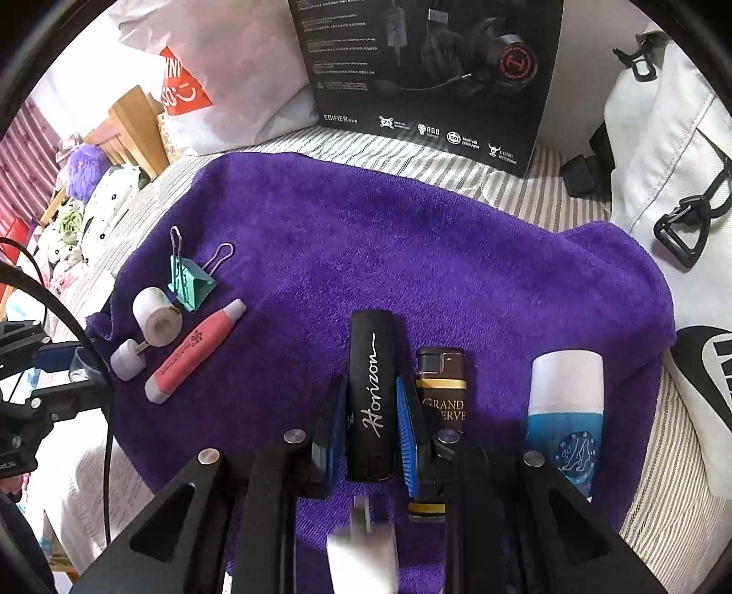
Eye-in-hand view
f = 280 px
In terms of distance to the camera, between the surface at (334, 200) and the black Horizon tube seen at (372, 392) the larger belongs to the surface at (334, 200).
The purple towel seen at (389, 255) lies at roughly 16.0 centimeters from the camera.
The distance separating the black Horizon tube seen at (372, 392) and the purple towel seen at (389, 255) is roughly 8.0 centimeters.
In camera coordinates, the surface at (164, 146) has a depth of 52.1 centimeters.
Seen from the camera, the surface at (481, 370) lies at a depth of 12.7 centimeters.
